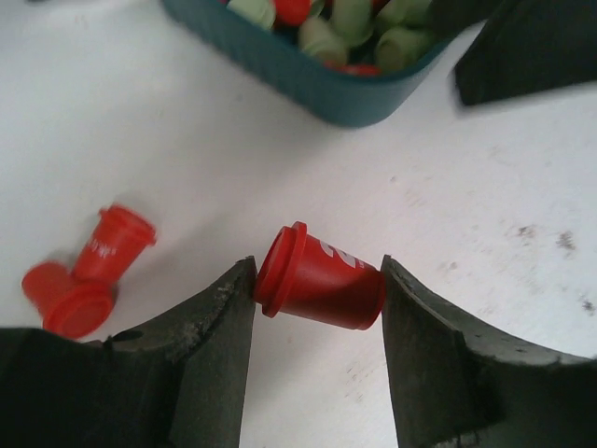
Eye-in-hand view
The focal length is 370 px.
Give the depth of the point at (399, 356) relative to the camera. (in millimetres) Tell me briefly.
Close to 108 mm.
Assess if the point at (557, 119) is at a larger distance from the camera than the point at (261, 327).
yes
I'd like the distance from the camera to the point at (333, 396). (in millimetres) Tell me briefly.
202 mm, roughly.
